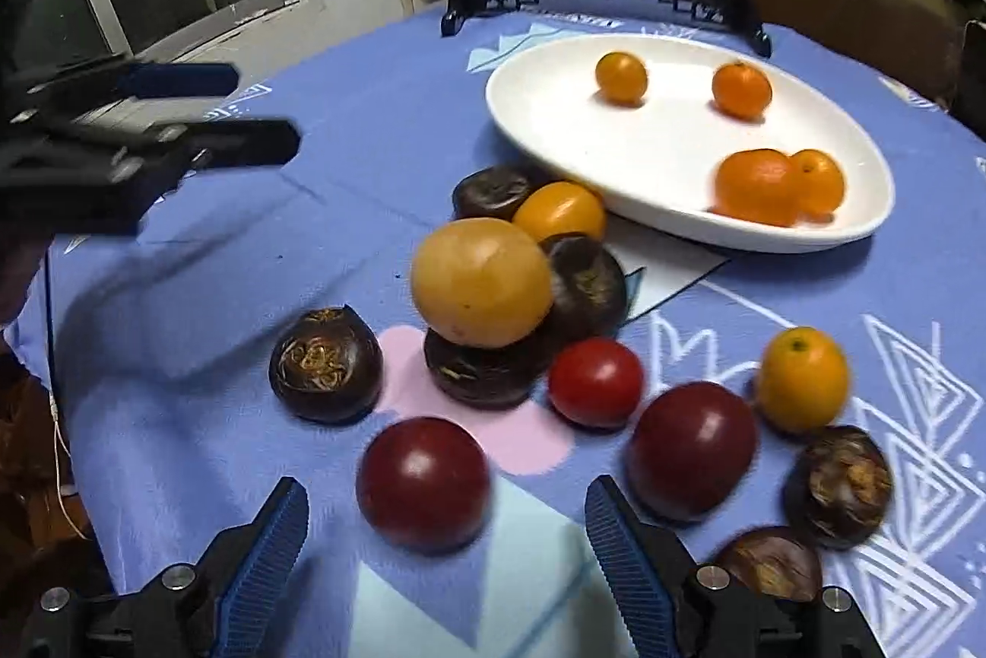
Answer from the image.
Question: With the camera held level facing south, which way from centre lies the dark brown chestnut-like fruit at (324,367), east or west?
Answer: East

Question: To check whether a tray fits between them, you run a ruler from the dark brown chestnut-like fruit at (324,367) toward the orange fruit at (802,388). Which way in the picture does it point, right or left?
Answer: Right

Question: On a slide of this picture viewed from its printed side, which way from the orange fruit at (802,388) is the dark red tomato at (595,381), left or right?
Answer: Left

